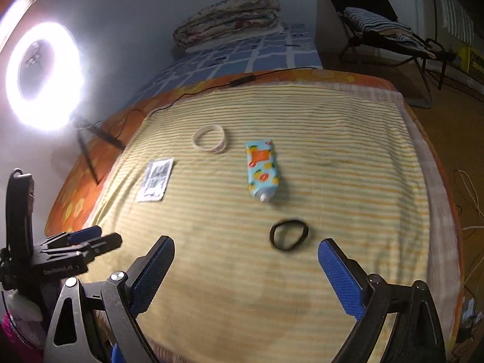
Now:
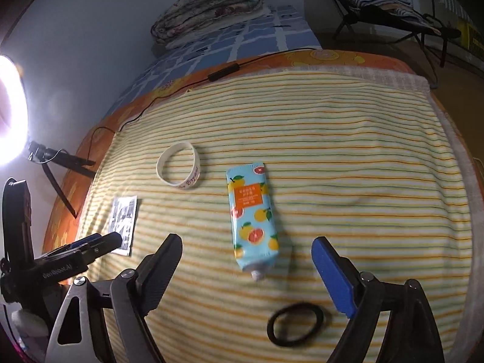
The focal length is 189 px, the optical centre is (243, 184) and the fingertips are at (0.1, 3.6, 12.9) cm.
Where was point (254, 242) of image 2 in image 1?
[263, 180]
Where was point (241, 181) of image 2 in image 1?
[256, 148]
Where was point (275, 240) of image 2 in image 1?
[276, 178]
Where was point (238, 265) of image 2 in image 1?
[251, 194]
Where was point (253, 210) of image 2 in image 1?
[263, 163]
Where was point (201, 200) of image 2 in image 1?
[227, 159]
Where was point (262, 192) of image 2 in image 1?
[269, 154]
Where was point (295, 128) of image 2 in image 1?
[293, 121]
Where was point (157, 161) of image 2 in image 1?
[191, 136]
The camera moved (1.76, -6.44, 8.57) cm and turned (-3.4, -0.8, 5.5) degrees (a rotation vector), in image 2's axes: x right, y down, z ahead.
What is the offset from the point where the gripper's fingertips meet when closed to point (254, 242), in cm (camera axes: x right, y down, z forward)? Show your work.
In image 1: (263, 180)
Lens distortion: small
Without the rotation = (263, 180) rotated by (3.4, 0.8, -5.5) degrees = (265, 167)
Parallax in y = 167 − 242 = -75 px
Pixels from centre = 167 − 184 = -17 px
Depth = (focal length × move down − pixels from centre × move ahead) / parallax = (189 × (-6.44) − (-17) × 8.57) / (-75) = (-1217.16 − (-145.69)) / (-75) = -1071.47 / (-75) = 14.3 cm
Right of the camera ≈ 0.8 cm
Down from the camera ≈ 4.6 cm
Offset = (right, down, depth) − fingertips = (0.8, 4.6, 14.3) − (0.1, 3.6, 12.9) = (0.7, 1.0, 1.4) cm
Between the fingers? maybe
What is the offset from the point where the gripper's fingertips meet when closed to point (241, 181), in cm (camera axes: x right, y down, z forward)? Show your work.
In image 1: (256, 148)
Lens distortion: small
Without the rotation = (256, 148) rotated by (3.4, 0.8, -5.5) degrees = (255, 135)
Parallax in y = 135 − 181 = -46 px
Pixels from centre = 135 − 184 = -49 px
Depth = (focal length × move down − pixels from centre × move ahead) / parallax = (189 × (-6.44) − (-49) × 8.57) / (-46) = (-1217.16 − (-419.93)) / (-46) = -797.23 / (-46) = 17.3 cm
Right of the camera = (x − centre x) × depth / focal length = (241 − 243) × 17.3 / 189 = -0.2 cm
Down from the camera = (y − centre y) × depth / focal length = (181 − 184) × 17.3 / 189 = -0.3 cm
Offset = (right, down, depth) − fingertips = (-0.2, -0.3, 17.3) − (0.1, 3.6, 12.9) = (-0.3, -3.9, 4.4) cm
Between the fingers? no
